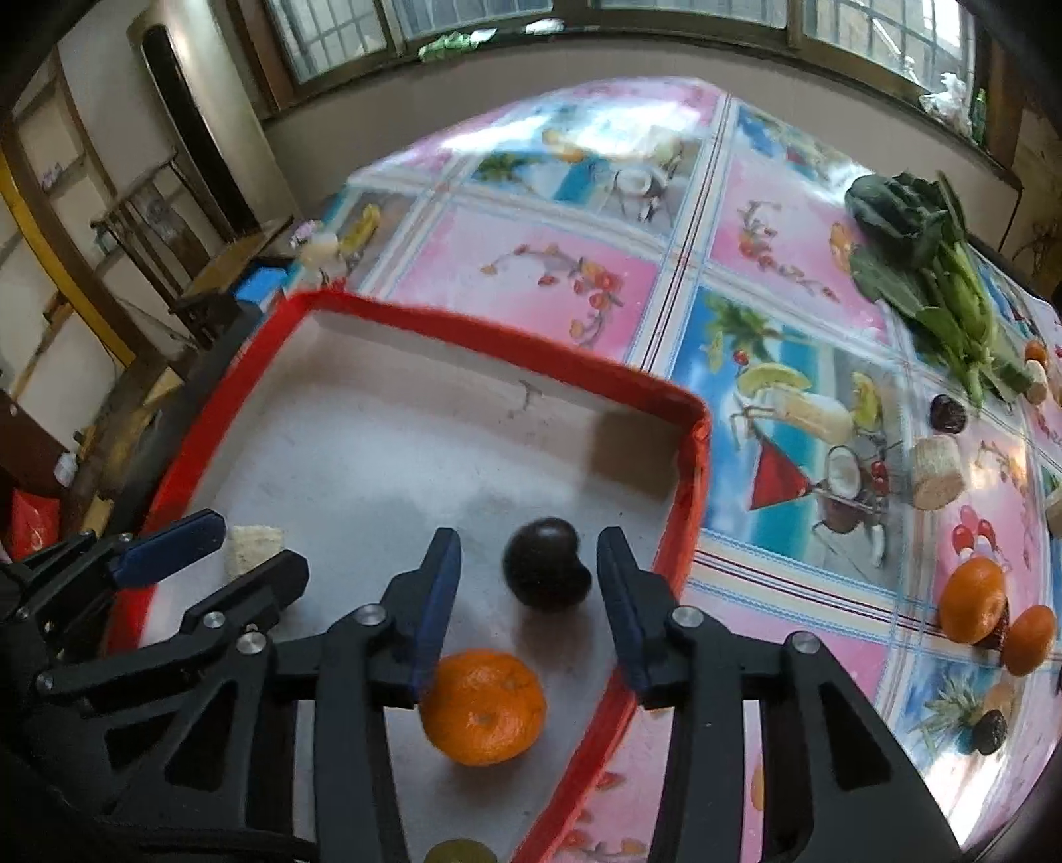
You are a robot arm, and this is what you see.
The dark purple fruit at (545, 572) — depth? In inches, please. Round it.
4 inches
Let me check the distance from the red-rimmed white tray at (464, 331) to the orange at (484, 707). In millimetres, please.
125 millimetres
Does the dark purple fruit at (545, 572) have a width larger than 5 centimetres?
No
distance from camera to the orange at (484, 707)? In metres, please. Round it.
0.08 metres
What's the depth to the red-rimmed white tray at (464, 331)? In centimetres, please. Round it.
15 centimetres
